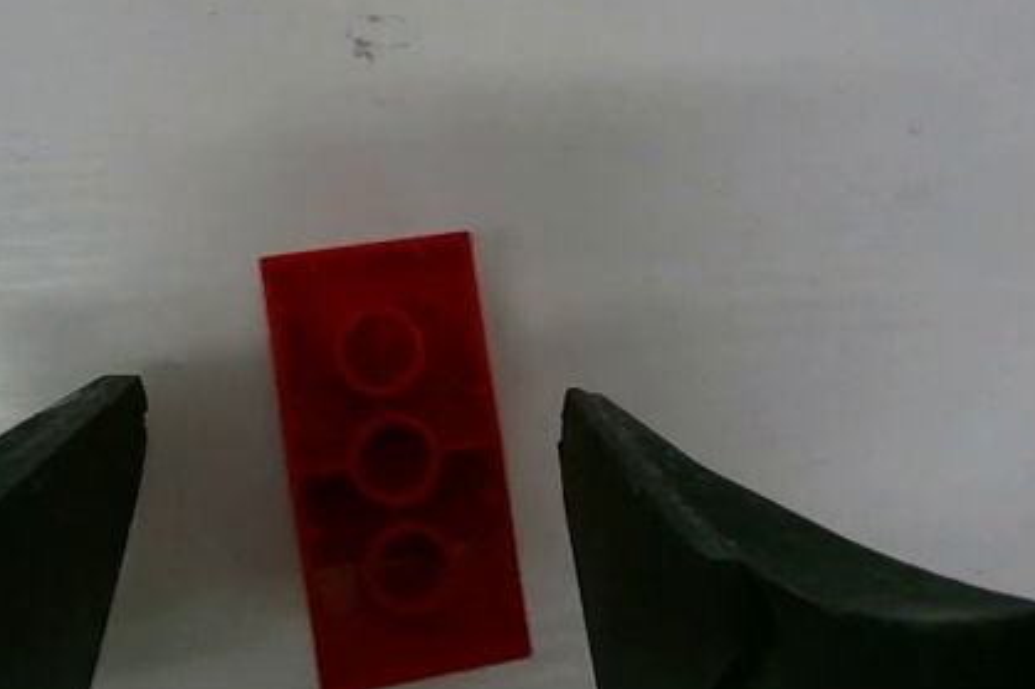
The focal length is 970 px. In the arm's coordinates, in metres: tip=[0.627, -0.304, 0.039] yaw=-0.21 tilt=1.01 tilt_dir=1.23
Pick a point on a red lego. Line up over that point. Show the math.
Red lego: at (376, 327)
Going straight down, the gripper lands at: (345, 408)
Gap right in the image ≈ 0.003 m
Gap up in the image ≈ 0.012 m
Image right, in the arm's axes = (cos(yaw), sin(yaw)) = (cos(-0.21), sin(-0.21)) = (0.978, -0.208)
Image up, in the arm's axes = (-sin(yaw), cos(yaw)) = (0.208, 0.978)
Move = gap right × image right + gap up × image up = 0.003 × (0.978, -0.208) + 0.012 × (0.208, 0.978) = (0.005, 0.011) m
Target = tip + move = (0.627, -0.304) + (0.005, 0.011) = (0.632, -0.293) m
Length of the move = √(0.005² + 0.011²) = 0.012 m
Already lined up (within 0.02 m)? 0.012 < 0.02, so yes
